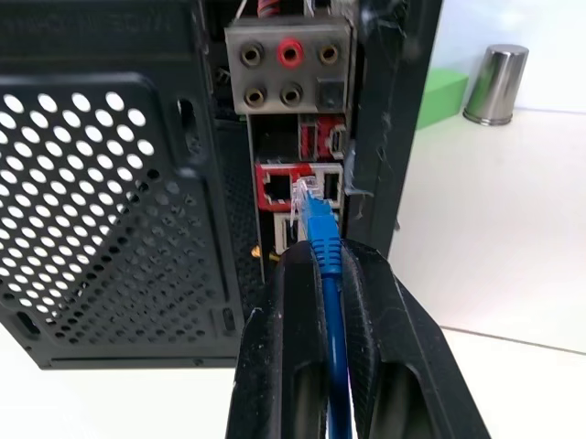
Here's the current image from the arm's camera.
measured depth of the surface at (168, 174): 13.2 centimetres
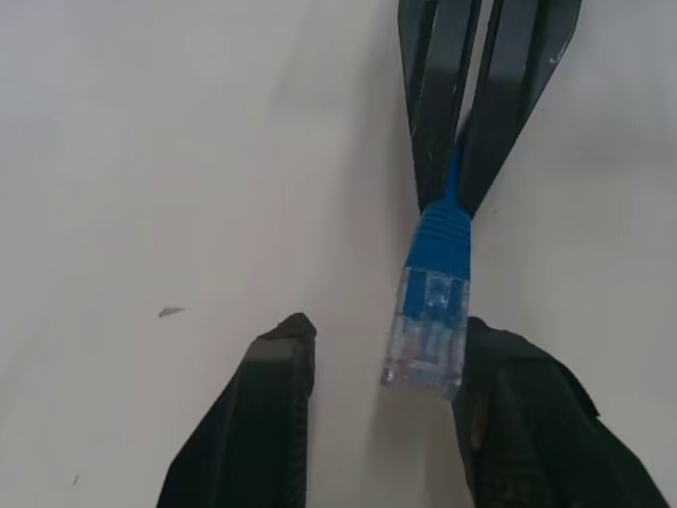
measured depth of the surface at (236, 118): 18.7 centimetres
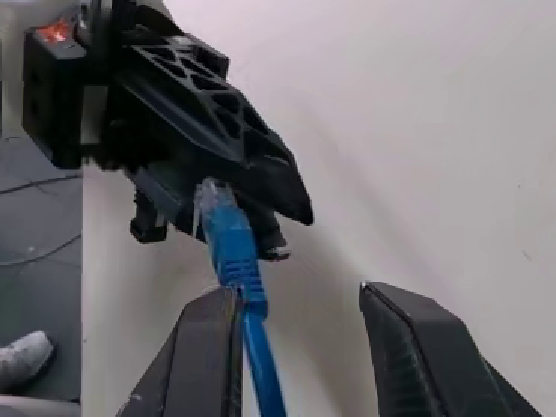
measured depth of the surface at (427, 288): 20.7 centimetres
